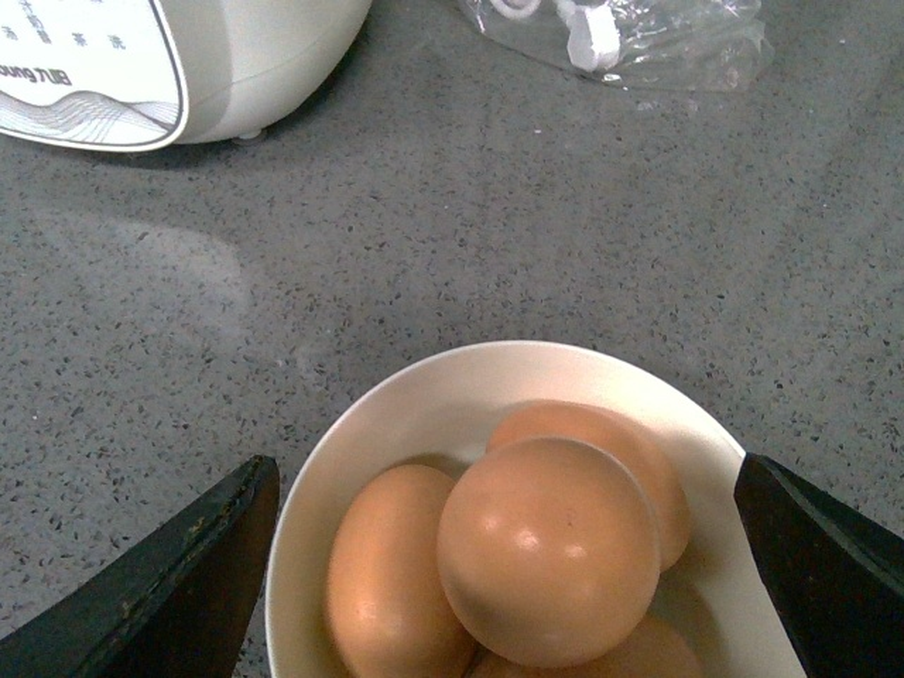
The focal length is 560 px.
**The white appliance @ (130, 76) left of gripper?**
Yes.

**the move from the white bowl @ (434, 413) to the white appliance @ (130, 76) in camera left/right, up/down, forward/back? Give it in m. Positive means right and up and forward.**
-0.122, 0.125, 0.064

